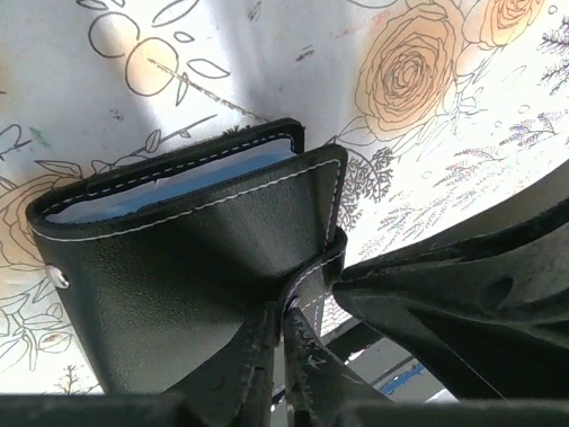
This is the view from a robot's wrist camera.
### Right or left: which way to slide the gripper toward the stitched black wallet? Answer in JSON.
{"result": "left"}

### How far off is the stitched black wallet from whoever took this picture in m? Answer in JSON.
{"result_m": 0.116}

